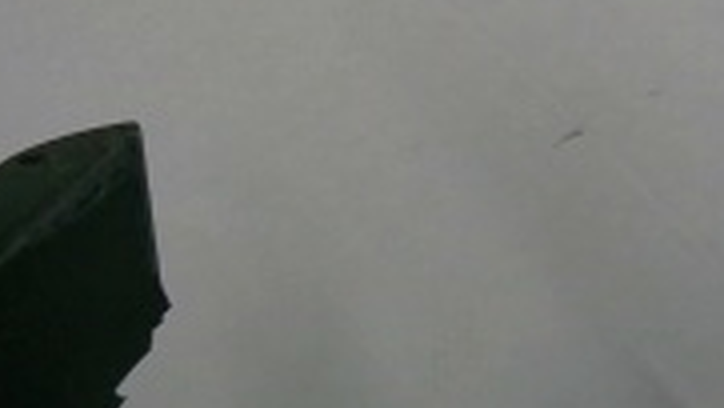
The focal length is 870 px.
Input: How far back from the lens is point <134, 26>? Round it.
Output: Depth: 7 in.
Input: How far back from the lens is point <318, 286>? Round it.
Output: Depth: 6 in.
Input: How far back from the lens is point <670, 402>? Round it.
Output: Depth: 5 in.
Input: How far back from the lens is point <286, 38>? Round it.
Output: Depth: 7 in.
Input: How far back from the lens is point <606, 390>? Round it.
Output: Depth: 5 in.
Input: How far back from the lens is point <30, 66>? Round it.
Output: Depth: 7 in.
